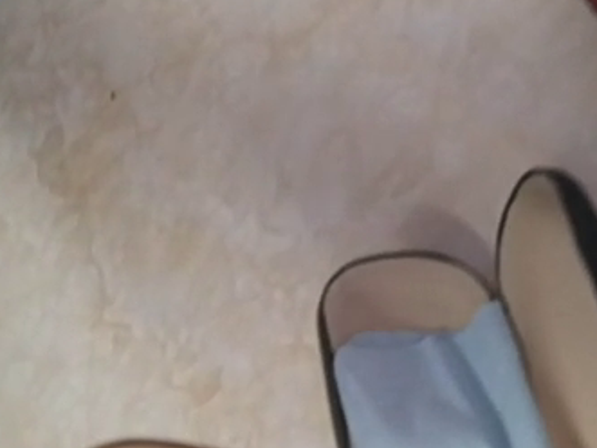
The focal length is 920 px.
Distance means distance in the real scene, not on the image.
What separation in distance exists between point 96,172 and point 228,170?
0.095 meters

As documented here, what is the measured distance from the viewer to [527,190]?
267 millimetres

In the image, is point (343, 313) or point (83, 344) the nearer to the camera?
point (343, 313)

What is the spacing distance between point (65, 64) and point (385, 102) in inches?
9.43

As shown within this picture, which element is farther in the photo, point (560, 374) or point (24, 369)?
point (24, 369)

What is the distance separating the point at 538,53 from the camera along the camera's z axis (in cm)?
33.1

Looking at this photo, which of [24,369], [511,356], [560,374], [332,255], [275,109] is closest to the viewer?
[560,374]

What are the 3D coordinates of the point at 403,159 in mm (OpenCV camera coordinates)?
(40, -25, 350)

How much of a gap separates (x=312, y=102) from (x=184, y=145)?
2.92 inches

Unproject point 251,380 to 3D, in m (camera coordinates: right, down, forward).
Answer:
(-0.018, 0.060, 0.354)

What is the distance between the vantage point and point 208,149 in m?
0.422

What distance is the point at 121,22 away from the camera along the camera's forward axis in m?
0.512

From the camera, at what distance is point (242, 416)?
349 mm

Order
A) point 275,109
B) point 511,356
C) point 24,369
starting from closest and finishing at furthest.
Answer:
point 511,356 → point 275,109 → point 24,369

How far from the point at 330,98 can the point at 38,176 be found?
197 mm

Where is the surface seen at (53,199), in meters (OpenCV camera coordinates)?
(-0.130, -0.013, 0.485)

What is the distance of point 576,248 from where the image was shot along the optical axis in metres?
0.236

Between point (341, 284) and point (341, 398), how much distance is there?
0.127 ft

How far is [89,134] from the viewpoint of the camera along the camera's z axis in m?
0.487

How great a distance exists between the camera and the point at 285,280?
363 millimetres

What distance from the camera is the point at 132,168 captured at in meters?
0.451

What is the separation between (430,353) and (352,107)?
12.8 cm

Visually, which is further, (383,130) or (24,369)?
(24,369)
